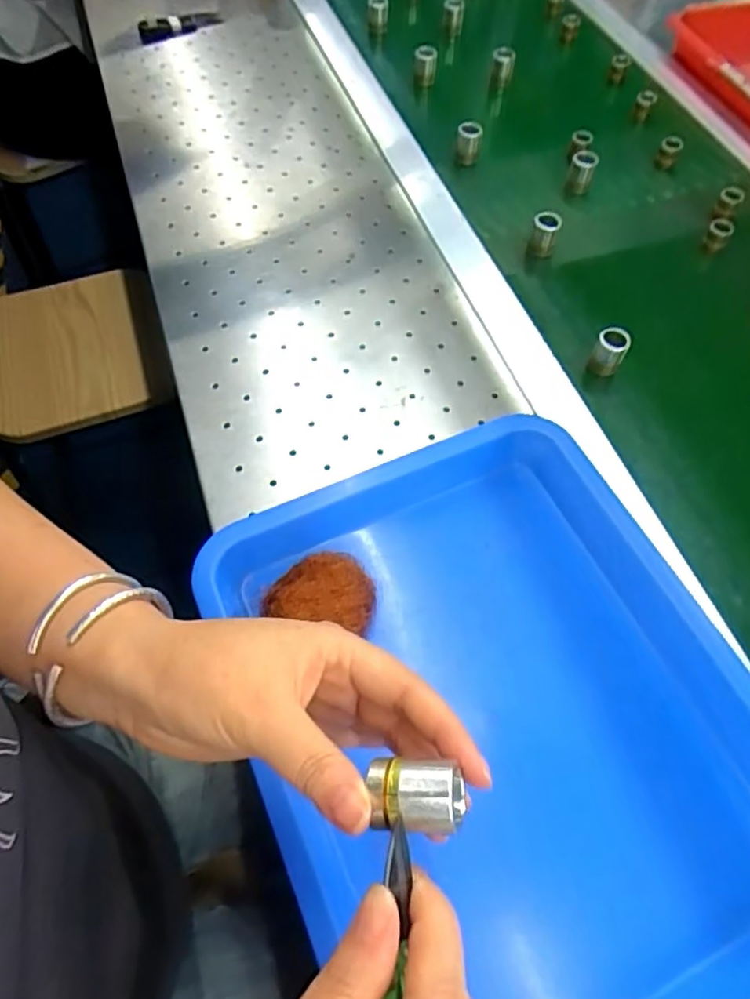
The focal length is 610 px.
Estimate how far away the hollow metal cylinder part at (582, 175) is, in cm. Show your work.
Endpoints: (589, 150), (571, 195)
Actual size ~ 4.6 cm
Size in the image = sqrt((589 - 571)**2 + (195 - 150)**2) = 48 px
Depth = focal length * actual size / size in the image = 610 * 4.6 / 48 = 58.5 cm
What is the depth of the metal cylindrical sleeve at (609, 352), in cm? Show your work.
Endpoints: (620, 327), (599, 378)
Actual size ~ 4.2 cm
Size in the image = sqrt((620 - 599)**2 + (378 - 327)**2) = 55 px
Depth = focal length * actual size / size in the image = 610 * 4.2 / 55 = 46.6 cm
